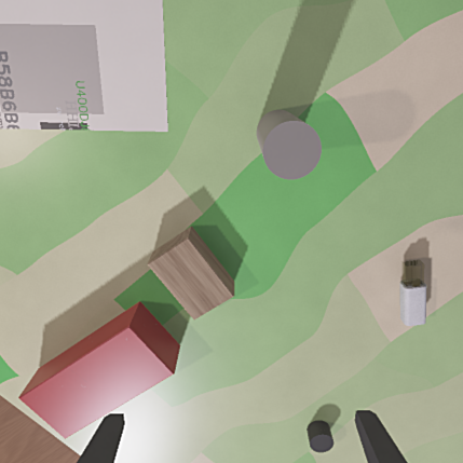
> On which side, left or right, of the fingers is the cylinder?
right
> How deep is the plug relative to the fingertips, in the gripper's pointing direction? Answer in centimetres. A rough figure will do. Don't use digits.
fourteen centimetres
> In this image, is the block at 192,273 less than 10 centimetres from the tips of the fingers? Answer yes or no.
no
> Sideways move to line up with the block at 103,371, please. Answer in centimetres. A rough figure will do. Don't use digits.
left: nine centimetres
